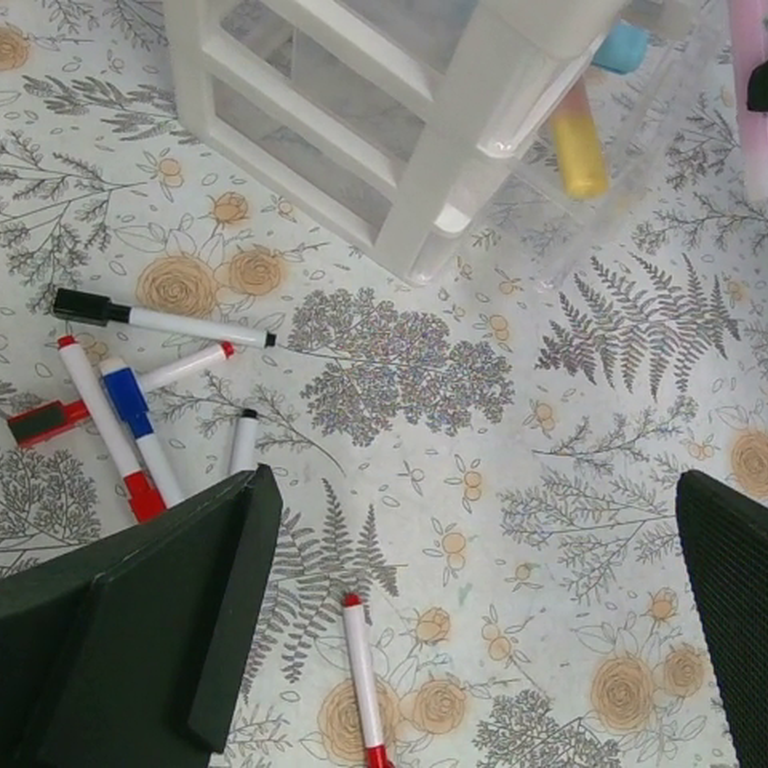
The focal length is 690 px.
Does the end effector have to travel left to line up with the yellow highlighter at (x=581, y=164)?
No.
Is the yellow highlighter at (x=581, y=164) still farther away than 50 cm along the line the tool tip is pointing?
No.
